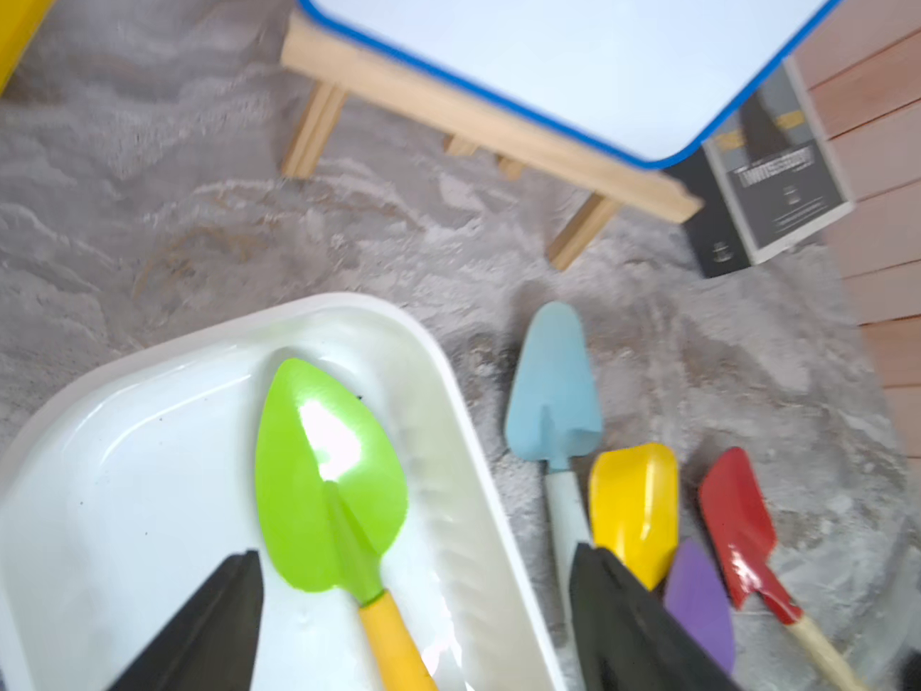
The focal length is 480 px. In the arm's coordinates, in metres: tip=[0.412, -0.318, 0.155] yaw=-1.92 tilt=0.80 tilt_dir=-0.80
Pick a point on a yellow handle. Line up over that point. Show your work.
Yellow handle: pixel (408, 682)
Going straight down, the gripper lands at: (294, 484)
Error right in the image ≈ 0.052 m
Error up in the image ≈ -0.079 m
Image right, in the arm's axes = (cos(yaw), sin(yaw)) = (cos(-1.92), sin(-1.92)) = (-0.342, -0.940)
Image up, in the arm's axes = (-sin(yaw), cos(yaw)) = (0.940, -0.342)
Move = error right * image right + error up * image up = 0.052 * (-0.342, -0.940) + (-0.079) * (0.940, -0.342) = (-0.092, -0.022) m
Goal = tip + move = (0.412, -0.318) + (-0.092, -0.022) = (0.320, -0.340) m
Distance to move = sqrt((-0.092)^2 + (-0.022)^2) = 0.095 m
Lined up to begin with (within 0.02 m)? 0.095 >= 0.02, so no
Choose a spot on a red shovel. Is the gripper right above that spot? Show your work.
Red shovel: pixel (740, 525)
Going straight down, the gripper lands at: (294, 484)
Error right in the image ≈ 0.319 m
Error up in the image ≈ -0.044 m
Image right, in the arm's axes = (cos(yaw), sin(yaw)) = (cos(-1.92), sin(-1.92)) = (-0.342, -0.940)
Image up, in the arm's axes = (-sin(yaw), cos(yaw)) = (0.940, -0.342)
Move = error right * image right + error up * image up = 0.319 * (-0.342, -0.940) + (-0.044) * (0.940, -0.342) = (-0.150, -0.285) m
Goal = tip + move = (0.412, -0.318) + (-0.150, -0.285) = (0.262, -0.603) m
Distance to move = sqrt((-0.150)^2 + (-0.285)^2) = 0.322 m
Lined up (within 0.02 m)? 0.322 >= 0.02, so no
